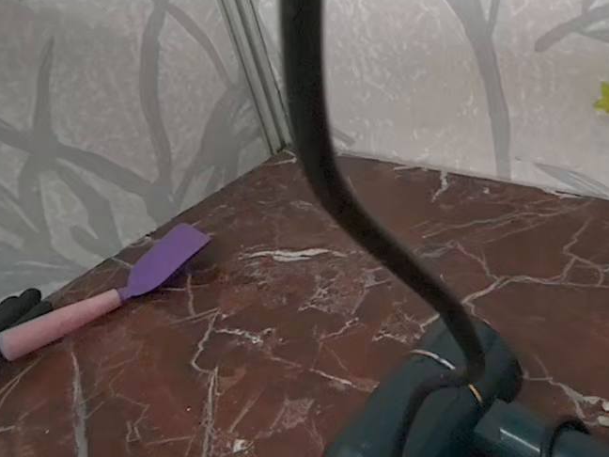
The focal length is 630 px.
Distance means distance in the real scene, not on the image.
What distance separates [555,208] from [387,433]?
12.59 inches

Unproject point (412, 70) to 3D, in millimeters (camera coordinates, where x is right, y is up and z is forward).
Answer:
(128, 171, 716)

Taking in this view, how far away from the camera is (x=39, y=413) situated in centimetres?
57.1

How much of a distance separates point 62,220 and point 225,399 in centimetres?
40.9

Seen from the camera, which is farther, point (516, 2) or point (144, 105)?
point (144, 105)

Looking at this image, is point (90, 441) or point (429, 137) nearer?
point (90, 441)

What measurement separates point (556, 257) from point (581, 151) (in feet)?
0.46

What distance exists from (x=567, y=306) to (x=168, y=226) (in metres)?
0.49

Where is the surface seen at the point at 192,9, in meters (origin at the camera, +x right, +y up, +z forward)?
(-0.141, 0.272, 0.862)

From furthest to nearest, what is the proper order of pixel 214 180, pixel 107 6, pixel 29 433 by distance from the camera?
1. pixel 214 180
2. pixel 107 6
3. pixel 29 433

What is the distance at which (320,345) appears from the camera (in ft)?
1.70

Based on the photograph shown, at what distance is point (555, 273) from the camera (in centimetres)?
49.0

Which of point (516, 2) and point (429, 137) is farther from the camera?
point (429, 137)

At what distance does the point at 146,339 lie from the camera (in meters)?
0.61

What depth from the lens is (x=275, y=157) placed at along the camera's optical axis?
885 millimetres

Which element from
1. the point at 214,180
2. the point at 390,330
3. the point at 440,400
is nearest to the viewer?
the point at 440,400

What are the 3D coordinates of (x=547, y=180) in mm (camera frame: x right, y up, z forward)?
(259, 48, 635)

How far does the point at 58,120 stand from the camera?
0.80 meters

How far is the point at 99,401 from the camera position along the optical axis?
21.88 inches

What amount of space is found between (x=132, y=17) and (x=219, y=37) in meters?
0.12

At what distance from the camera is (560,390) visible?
0.39 m

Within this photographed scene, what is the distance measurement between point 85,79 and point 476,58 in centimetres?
46.5

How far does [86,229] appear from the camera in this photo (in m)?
0.84
